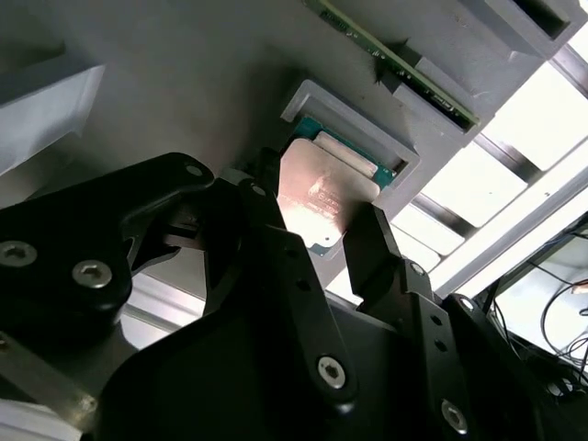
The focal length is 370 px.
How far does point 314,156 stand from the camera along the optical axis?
13.8 cm

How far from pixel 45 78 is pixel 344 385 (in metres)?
0.129

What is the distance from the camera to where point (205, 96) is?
0.484 feet

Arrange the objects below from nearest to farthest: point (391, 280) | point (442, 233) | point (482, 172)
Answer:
1. point (391, 280)
2. point (482, 172)
3. point (442, 233)

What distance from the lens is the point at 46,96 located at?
11.7 cm

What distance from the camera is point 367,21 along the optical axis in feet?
0.430

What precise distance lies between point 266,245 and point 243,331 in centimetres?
2.1

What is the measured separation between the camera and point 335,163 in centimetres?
14.0

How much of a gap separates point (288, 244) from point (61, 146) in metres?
0.130

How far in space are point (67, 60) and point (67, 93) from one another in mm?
15

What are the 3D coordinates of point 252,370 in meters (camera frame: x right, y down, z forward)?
(-0.007, 0.027, 0.066)

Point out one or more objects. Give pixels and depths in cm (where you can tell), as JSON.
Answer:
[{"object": "thin green board", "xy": [397, 57]}, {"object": "cpu", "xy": [323, 188], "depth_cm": 14.6}]

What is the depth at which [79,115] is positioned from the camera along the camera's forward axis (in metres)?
0.149

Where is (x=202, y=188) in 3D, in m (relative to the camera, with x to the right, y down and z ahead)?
(-0.025, -0.008, 0.104)

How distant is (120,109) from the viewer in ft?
0.496

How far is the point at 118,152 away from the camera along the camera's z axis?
16.2 centimetres

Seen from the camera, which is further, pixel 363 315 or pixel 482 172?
pixel 482 172

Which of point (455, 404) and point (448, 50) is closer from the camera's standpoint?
point (455, 404)
